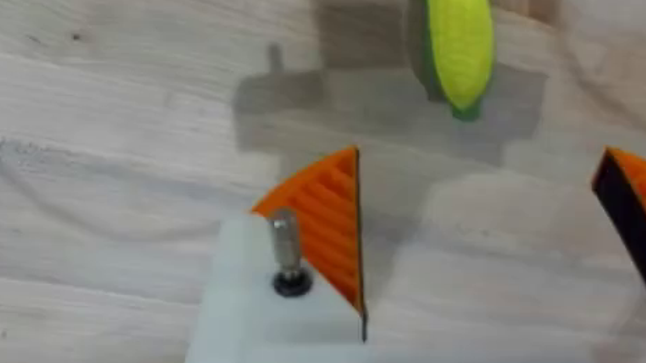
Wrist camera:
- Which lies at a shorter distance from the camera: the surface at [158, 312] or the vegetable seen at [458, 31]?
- Looks like the vegetable seen at [458, 31].
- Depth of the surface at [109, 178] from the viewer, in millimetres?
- Somewhere near 299 mm.
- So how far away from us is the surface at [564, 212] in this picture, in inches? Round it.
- It's about 13 in away.
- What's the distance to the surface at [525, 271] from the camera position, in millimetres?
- It's about 346 mm away.
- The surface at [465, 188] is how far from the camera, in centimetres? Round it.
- Depth: 32 cm.
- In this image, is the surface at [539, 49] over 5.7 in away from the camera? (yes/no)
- Yes.
